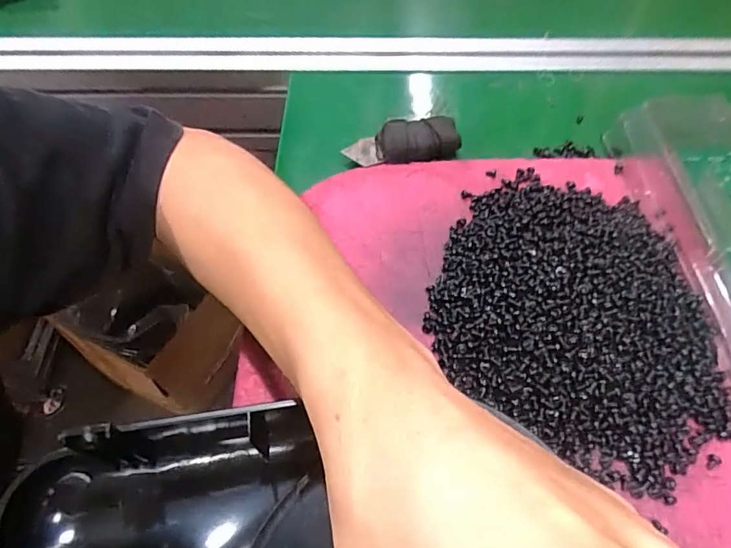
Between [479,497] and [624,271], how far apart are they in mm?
163

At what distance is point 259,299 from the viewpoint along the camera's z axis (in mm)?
183

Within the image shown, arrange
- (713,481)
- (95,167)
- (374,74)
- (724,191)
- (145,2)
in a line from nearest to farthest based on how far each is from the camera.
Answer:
(713,481), (95,167), (724,191), (374,74), (145,2)

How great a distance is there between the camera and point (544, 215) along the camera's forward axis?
26.5 cm

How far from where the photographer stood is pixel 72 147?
24.5 cm

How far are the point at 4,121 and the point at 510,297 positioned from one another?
0.241 metres

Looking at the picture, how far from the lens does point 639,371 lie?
0.216 meters

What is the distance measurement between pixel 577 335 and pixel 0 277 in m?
0.266

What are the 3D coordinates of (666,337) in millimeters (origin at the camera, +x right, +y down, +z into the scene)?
(137, 29, 223)

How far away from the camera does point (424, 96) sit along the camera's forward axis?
1.154ft

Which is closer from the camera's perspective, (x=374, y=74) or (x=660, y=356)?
(x=660, y=356)

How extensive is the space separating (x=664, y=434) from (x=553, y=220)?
11.3cm

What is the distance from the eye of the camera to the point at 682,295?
0.776 feet

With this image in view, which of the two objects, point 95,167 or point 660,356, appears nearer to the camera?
point 660,356

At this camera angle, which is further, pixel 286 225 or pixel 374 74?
pixel 374 74

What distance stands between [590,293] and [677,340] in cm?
4.5

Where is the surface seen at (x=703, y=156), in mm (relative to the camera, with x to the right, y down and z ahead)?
(197, -68, 285)

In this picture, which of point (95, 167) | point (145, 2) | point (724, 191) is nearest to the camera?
point (95, 167)

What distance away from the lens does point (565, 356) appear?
0.217 meters

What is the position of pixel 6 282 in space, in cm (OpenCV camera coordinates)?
(-16.9, 0.4, 24.2)

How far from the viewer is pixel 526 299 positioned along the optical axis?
23.0 centimetres

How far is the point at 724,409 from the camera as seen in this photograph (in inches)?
8.56

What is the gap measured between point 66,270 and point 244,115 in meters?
0.213
